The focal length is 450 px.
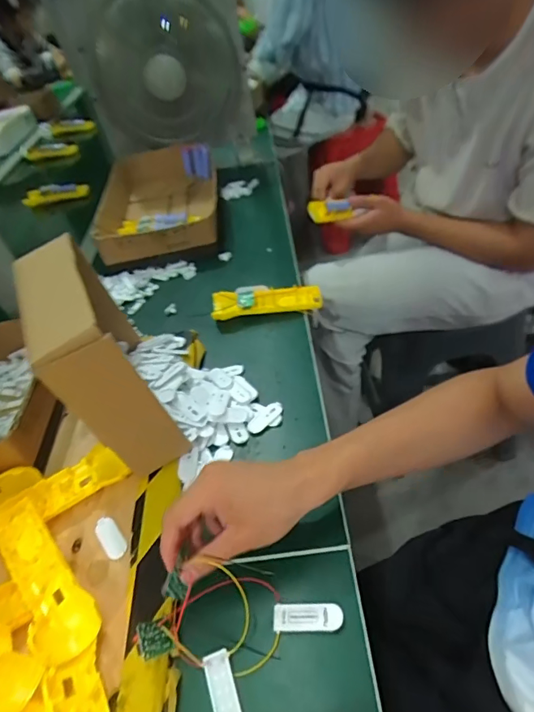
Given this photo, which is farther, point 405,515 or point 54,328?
point 405,515

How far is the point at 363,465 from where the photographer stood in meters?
0.407

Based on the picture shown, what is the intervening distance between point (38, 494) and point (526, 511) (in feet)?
1.717

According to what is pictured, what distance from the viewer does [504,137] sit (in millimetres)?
819

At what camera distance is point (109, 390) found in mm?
398

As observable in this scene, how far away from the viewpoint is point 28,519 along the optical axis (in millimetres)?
442

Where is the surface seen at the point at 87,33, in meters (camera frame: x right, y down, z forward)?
(-0.357, -0.642, 0.893)

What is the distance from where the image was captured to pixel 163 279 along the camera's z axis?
2.598 ft

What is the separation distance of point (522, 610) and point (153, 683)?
330 millimetres

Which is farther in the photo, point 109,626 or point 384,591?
point 384,591

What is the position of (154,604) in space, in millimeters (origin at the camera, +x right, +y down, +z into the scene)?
(-102, 224, 405)

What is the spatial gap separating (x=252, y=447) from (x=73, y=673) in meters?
0.250

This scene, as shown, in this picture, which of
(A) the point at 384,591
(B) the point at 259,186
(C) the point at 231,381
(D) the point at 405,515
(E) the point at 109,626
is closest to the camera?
(E) the point at 109,626

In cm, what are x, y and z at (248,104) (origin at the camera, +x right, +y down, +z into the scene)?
(-4.4, -58.1, 103.9)

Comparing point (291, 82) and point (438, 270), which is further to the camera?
point (291, 82)

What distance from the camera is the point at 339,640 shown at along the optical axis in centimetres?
36.1

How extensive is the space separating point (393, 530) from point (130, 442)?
2.947 ft

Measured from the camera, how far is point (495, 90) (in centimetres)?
73.6

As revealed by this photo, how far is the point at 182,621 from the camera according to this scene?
379 mm

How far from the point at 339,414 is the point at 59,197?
34.34 inches

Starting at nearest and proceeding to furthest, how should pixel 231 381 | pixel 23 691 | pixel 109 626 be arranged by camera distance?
pixel 23 691
pixel 109 626
pixel 231 381

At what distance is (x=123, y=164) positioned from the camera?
1073mm

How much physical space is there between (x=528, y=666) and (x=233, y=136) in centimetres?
108.7
